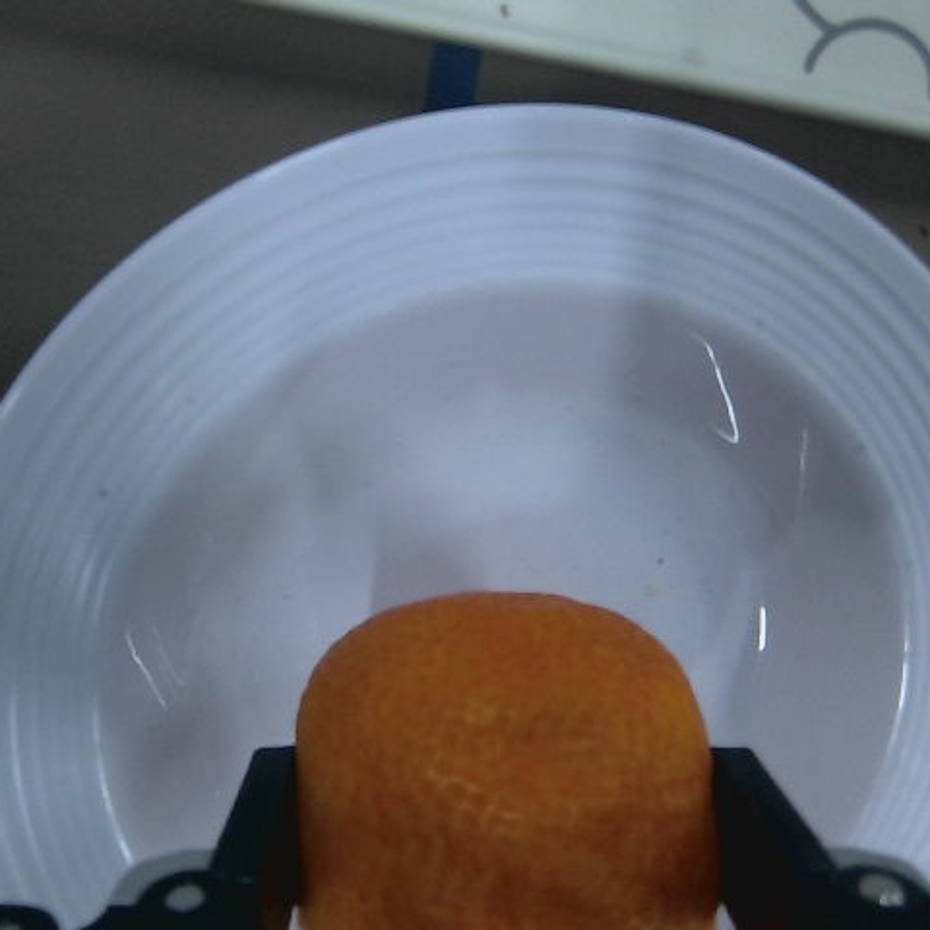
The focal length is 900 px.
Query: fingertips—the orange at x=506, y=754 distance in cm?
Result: 3.7
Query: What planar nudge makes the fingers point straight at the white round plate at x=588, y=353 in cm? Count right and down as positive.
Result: 1.8, -7.8
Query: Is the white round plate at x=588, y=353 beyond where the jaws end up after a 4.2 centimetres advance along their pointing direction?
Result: No.
